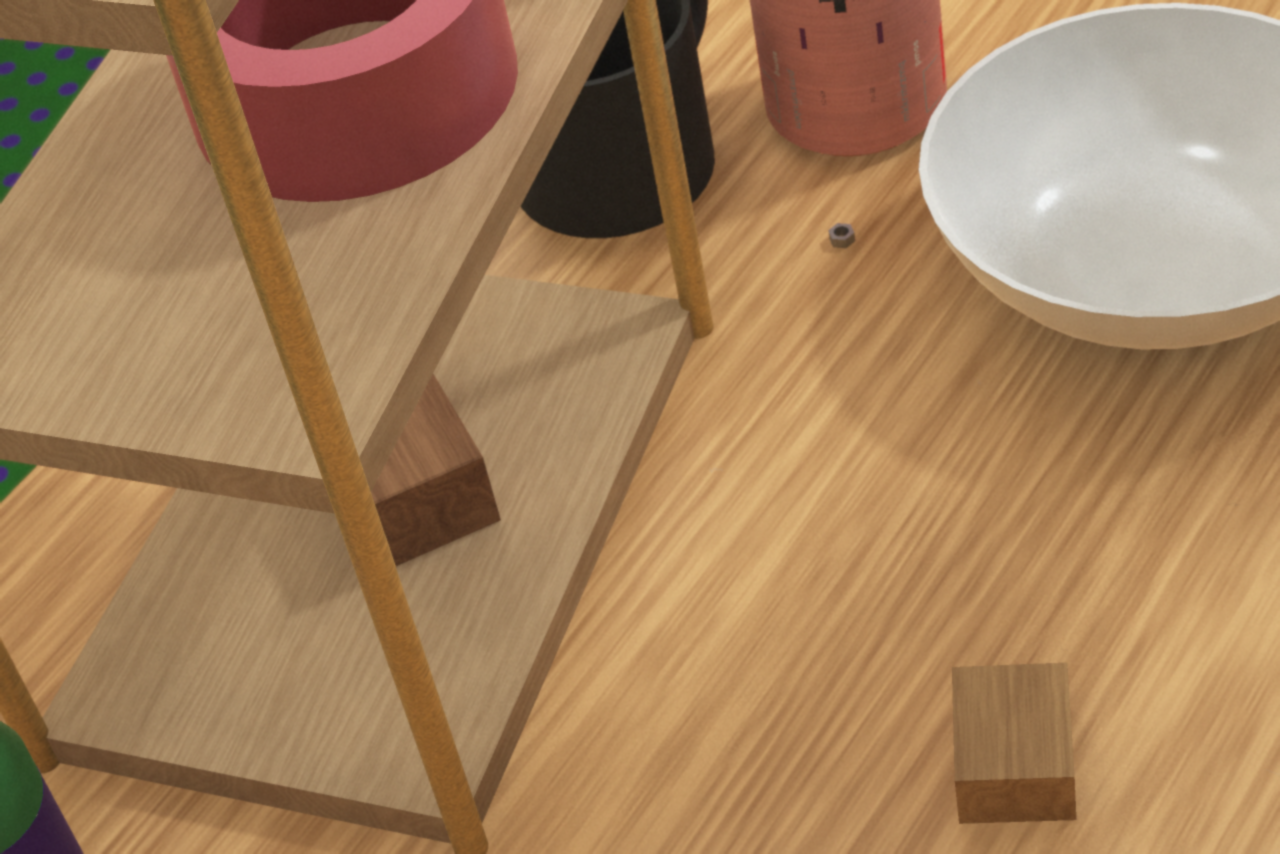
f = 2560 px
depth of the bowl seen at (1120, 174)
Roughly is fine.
Approx. 1048 mm
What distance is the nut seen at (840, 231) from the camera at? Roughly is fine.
Approx. 1054 mm
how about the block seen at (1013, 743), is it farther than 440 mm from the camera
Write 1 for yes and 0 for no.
1
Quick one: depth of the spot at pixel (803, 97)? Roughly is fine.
Approx. 1066 mm
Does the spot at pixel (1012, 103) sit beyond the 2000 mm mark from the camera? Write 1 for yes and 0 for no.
0
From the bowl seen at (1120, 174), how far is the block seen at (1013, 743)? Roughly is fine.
Approx. 303 mm
